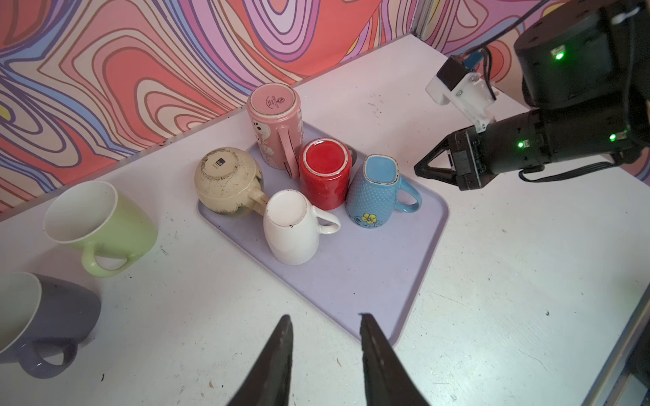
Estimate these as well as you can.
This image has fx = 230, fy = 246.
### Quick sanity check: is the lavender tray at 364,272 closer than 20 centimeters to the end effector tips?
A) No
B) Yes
A

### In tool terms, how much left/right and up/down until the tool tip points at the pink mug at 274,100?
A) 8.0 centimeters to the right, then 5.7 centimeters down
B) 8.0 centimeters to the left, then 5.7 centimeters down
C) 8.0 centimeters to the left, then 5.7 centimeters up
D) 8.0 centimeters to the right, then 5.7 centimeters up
C

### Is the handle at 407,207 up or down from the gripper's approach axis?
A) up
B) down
B

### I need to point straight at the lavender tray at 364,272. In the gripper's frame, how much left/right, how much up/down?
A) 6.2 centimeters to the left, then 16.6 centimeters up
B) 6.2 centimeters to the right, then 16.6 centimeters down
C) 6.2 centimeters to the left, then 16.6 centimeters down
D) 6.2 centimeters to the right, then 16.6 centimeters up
B

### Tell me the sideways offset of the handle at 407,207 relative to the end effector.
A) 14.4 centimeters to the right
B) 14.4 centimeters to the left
A

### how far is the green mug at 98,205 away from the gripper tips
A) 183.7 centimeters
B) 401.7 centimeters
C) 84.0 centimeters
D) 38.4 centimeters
D

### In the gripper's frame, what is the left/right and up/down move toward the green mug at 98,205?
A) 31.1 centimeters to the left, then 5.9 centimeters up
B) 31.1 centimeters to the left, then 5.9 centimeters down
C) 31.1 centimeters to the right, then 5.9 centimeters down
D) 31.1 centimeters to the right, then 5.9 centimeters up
B

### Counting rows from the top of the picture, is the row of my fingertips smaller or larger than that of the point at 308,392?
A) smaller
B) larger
A

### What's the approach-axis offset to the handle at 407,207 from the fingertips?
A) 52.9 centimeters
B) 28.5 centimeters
B

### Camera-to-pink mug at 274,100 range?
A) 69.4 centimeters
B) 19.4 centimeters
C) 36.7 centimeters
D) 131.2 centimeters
C

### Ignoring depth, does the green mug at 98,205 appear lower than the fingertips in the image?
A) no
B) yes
A

